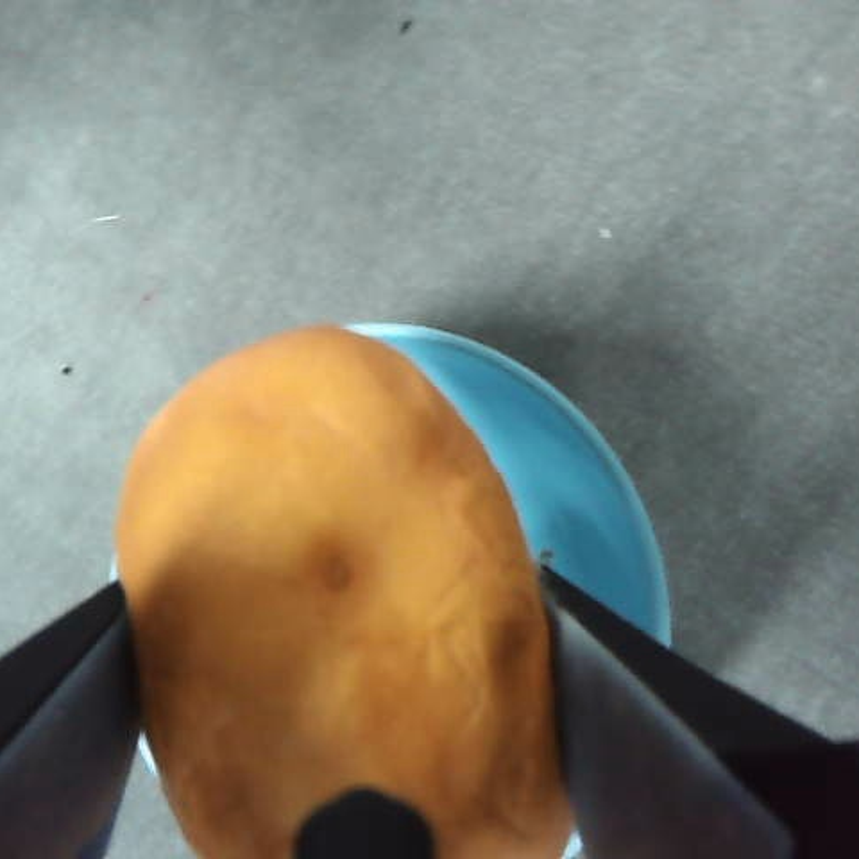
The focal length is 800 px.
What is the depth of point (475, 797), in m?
0.092
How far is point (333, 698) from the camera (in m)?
0.091
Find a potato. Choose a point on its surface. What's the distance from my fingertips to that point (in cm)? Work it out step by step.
Where the fingertips would meet: pixel (353, 582), depth: about 13.4 cm
Potato: pixel (337, 600), depth: about 9.4 cm
Ahead = object depth - fingertip depth = 9.4 - 13.4 = -4.0 cm
Right of the fingertips: about -0.2 cm
Down from the fingertips: about -0.6 cm
Total distance = sqrt(ahead^2 + right^2 + down^2) = sqrt((-4.0)^2 + (-0.2)^2 + (-0.6)^2) = 4.0 cm
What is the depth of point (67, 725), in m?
0.092
